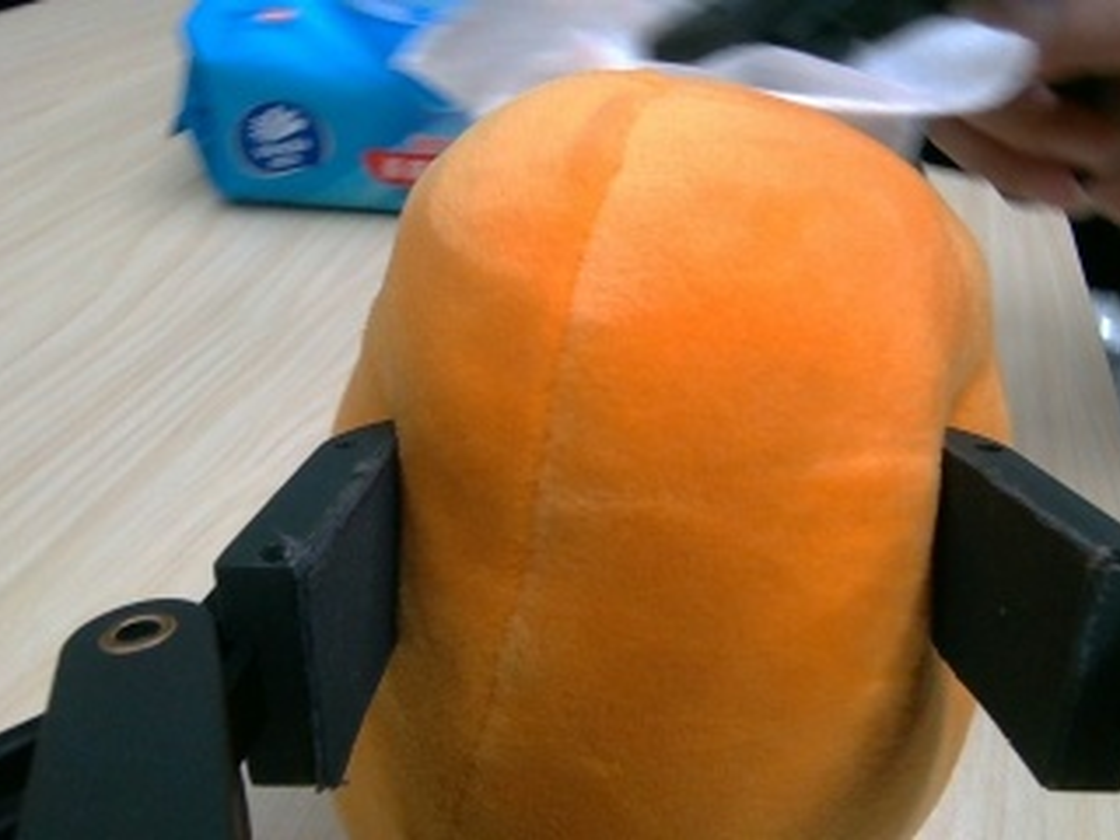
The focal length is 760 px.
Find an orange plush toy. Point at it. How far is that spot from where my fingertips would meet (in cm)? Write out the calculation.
Where the fingertips would meet: pixel (657, 464), depth ≈ 11.2 cm
Orange plush toy: pixel (677, 358), depth ≈ 7.1 cm
Ahead = object depth - fingertip depth = 7.1 - 11.2 = -4.1 cm
Right of the fingertips ≈ -0.2 cm
Down from the fingertips ≈ -1.2 cm
Total distance = sqrt(ahead^2 + right^2 + down^2) = sqrt((-4.1)^2 + (-0.2)^2 + (-1.2)^2) = 4.3 cm
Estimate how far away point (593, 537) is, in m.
0.07
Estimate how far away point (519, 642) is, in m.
0.07
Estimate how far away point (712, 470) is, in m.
0.07
